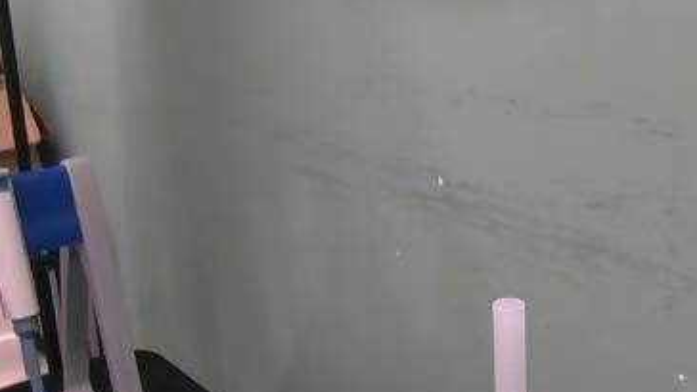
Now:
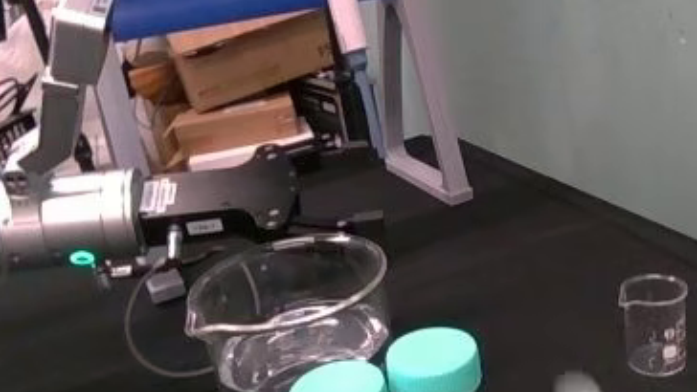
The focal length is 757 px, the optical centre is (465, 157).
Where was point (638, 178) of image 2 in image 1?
[357, 375]
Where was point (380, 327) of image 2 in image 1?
out of view
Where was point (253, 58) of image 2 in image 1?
out of view
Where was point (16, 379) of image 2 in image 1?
out of view
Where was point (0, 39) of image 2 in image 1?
out of view
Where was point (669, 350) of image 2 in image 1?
out of view
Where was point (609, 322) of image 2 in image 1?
out of view
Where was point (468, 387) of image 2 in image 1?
out of view
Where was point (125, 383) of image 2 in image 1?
out of view
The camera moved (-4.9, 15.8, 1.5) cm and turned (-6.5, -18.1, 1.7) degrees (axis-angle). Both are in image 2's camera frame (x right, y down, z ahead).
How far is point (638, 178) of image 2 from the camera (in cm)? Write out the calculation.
Same point in image 1: (357, 375)
Lens distortion: small
Corrected for the turn = (357, 375) rotated by (6.5, 18.1, -1.7) degrees = (603, 284)
Parallax in y = 284 - 178 = 106 px
Pixels from centre = 284 - 157 = 127 px
Depth = (focal length * move down - pixels from centre * move ahead) / parallax = (757 * 15.8 - 127 * 1.5) / 106 = (11960.6 - 190.5) / 106 = 11770.1 / 106 = 111.0 cm
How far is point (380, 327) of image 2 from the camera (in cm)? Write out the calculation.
Same point in image 1: out of view, so can't triangulate
Depth ~ 35.2 cm
